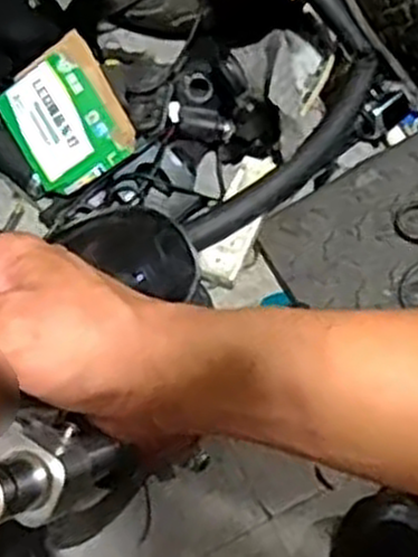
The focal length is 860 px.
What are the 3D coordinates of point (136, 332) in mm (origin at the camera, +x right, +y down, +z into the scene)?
(-28, 21, 338)

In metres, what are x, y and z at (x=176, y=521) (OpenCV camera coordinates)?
(-0.030, 0.215, 0.773)

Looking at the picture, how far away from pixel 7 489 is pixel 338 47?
0.688 m

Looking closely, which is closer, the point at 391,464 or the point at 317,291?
the point at 391,464

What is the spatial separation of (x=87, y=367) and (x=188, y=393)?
4.1 cm

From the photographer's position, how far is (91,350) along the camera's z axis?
0.330m

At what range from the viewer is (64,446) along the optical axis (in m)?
0.428

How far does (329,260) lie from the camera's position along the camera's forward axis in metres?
0.877

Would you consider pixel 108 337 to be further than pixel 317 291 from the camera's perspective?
No

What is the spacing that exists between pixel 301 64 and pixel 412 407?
0.726 metres

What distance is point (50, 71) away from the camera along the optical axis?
865mm

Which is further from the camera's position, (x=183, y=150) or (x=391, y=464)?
(x=183, y=150)

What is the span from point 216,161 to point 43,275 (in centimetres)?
61.3

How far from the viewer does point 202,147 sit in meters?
0.907

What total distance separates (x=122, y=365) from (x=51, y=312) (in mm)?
34

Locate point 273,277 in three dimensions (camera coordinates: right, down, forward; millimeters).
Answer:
(64, -1, 885)

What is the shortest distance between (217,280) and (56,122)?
22.8 centimetres

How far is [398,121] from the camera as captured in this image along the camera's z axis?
0.964m

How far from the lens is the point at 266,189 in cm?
85.1

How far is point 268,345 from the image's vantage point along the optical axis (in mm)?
332

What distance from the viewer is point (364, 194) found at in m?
0.885
